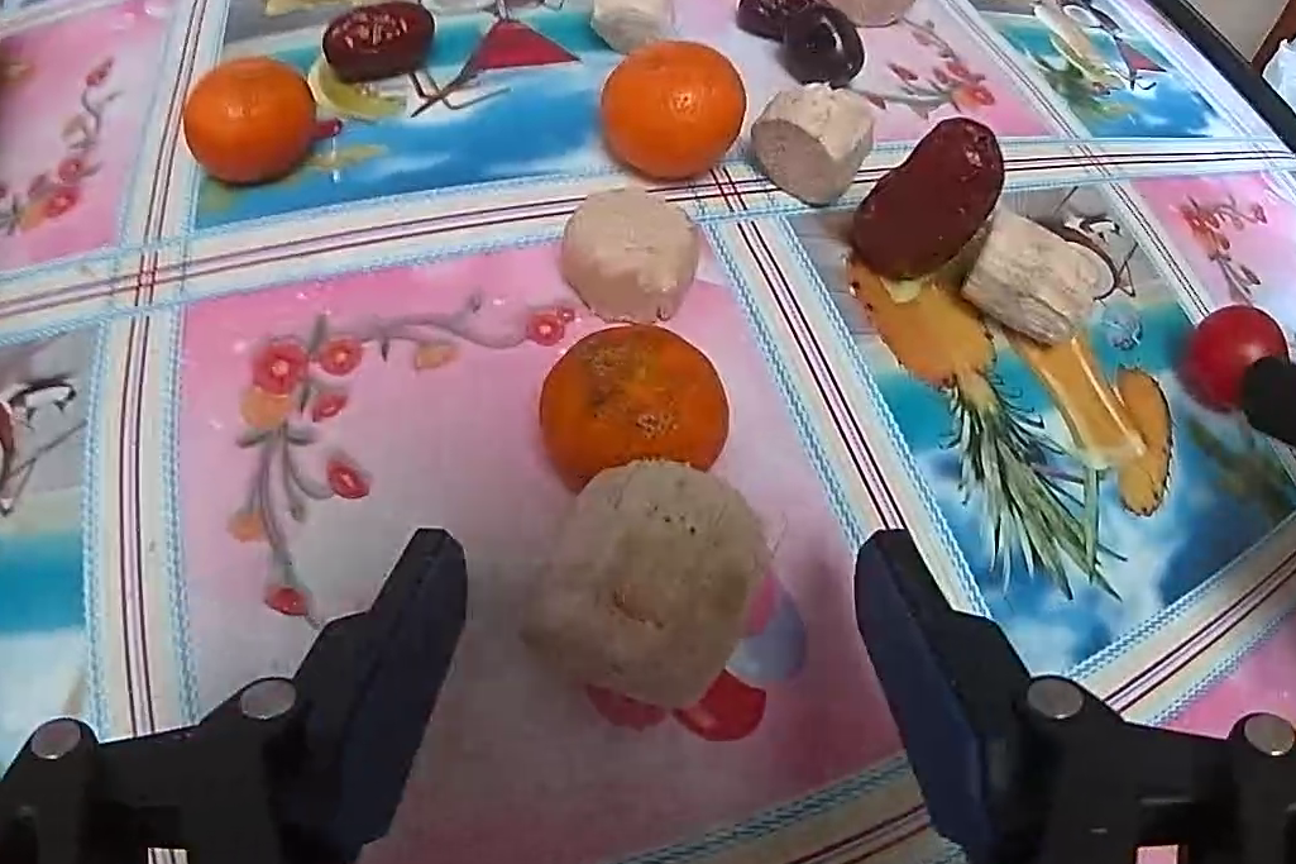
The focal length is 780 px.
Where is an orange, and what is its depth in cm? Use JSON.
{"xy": [634, 391], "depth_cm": 12.6}
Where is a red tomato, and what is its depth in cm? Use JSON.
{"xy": [1237, 334], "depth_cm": 17.0}
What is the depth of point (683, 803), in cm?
11.1
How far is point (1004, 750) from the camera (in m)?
0.066
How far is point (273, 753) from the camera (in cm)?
6.4
